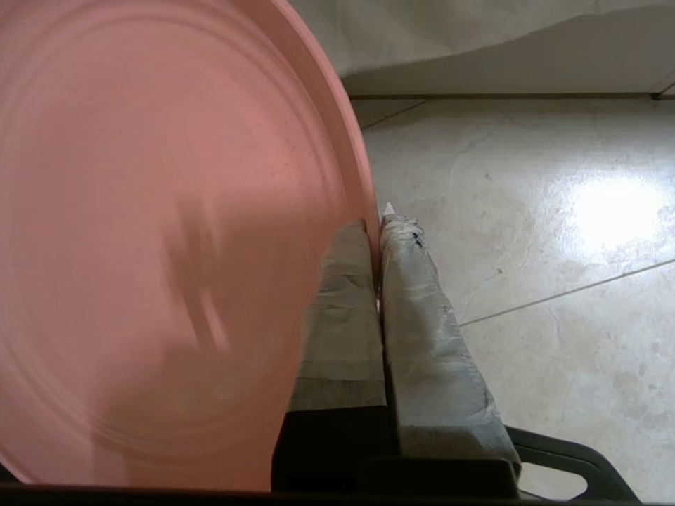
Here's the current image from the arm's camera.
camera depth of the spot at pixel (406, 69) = 53.8 centimetres
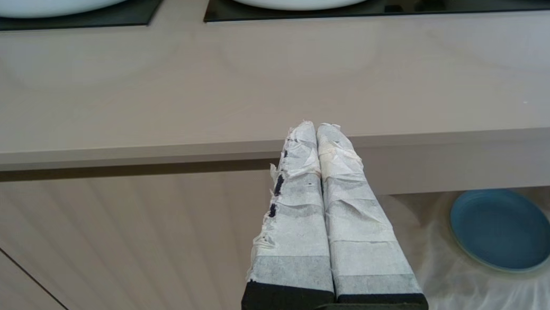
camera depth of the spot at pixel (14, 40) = 52.1 centimetres
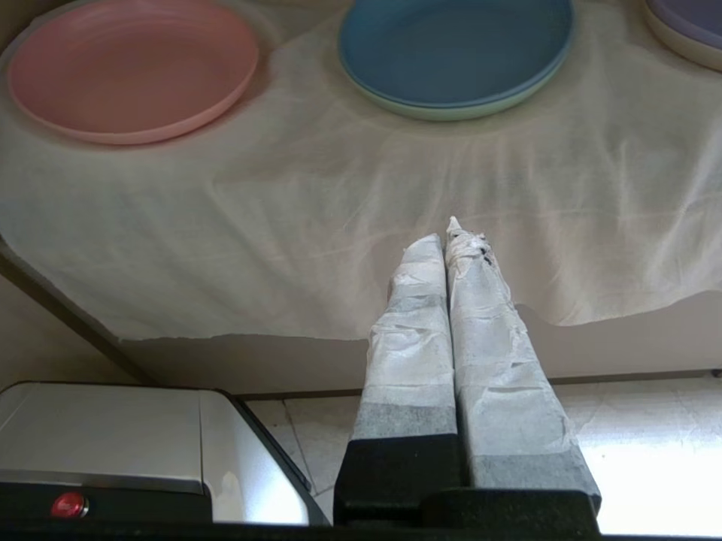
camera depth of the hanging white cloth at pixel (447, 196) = 38.0 centimetres
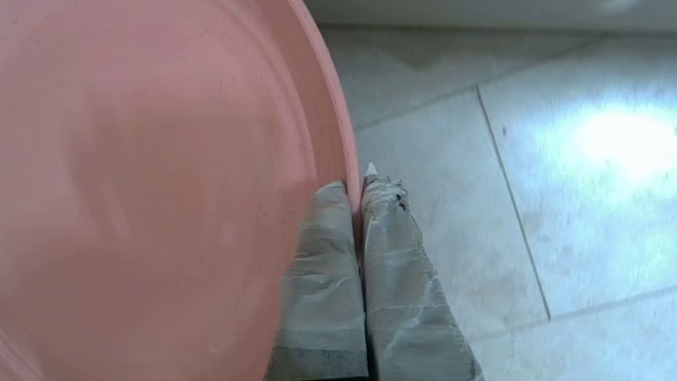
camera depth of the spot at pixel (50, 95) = 17.5 centimetres
